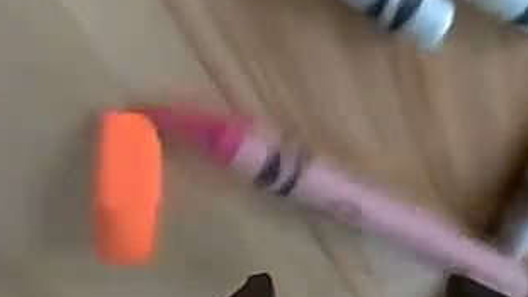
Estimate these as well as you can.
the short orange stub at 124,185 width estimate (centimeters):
1.1
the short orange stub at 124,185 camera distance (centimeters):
9.0
